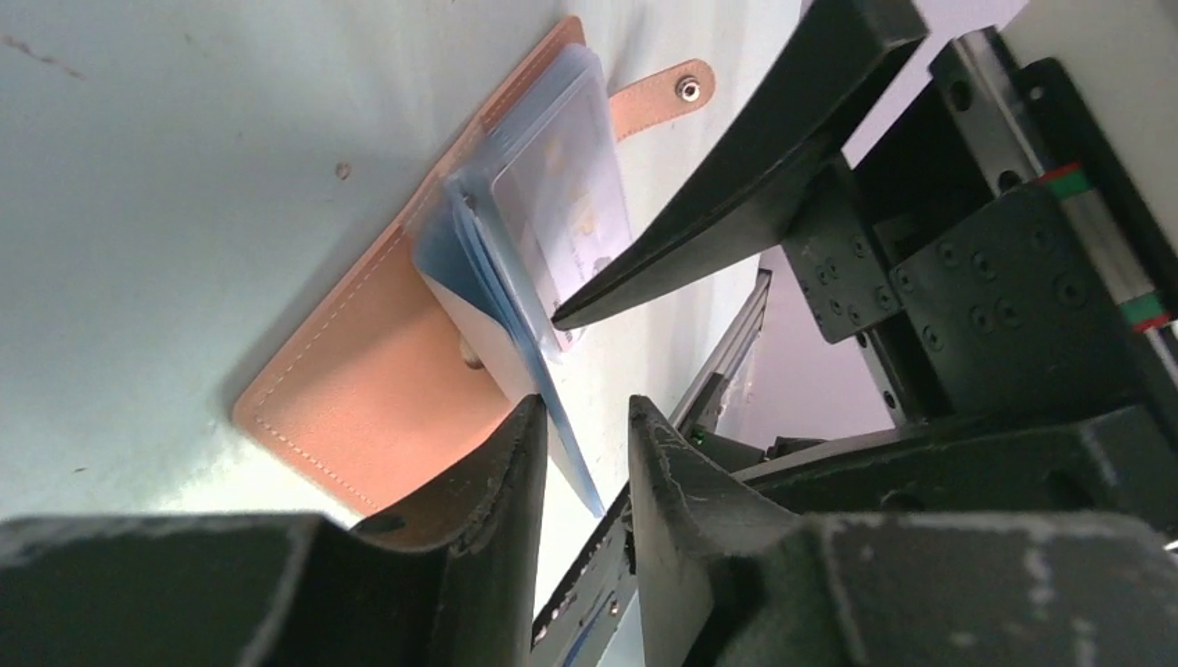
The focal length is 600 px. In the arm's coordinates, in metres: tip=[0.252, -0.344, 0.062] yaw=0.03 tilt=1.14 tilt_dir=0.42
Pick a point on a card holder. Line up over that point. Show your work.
Card holder: at (370, 406)
Spot straight below the gripper: (585, 406)
Error right in the image ≈ -0.018 m
Error up in the image ≈ -0.005 m
Image right, in the arm's axes = (cos(yaw), sin(yaw)) = (cos(0.03), sin(0.03)) = (1.000, 0.030)
Image up, in the arm's axes = (-sin(yaw), cos(yaw)) = (-0.030, 1.000)
Move = error right * image right + error up * image up = -0.018 * (1.000, 0.030) + (-0.005) * (-0.030, 1.000) = (-0.018, -0.006) m
New position = tip + move = (0.252, -0.344) + (-0.018, -0.006) = (0.234, -0.350) m
Length of the move = sqrt((-0.018)^2 + (-0.006)^2) = 0.019 m
Already lined up (within 0.02 m)? 0.019 < 0.02, so yes
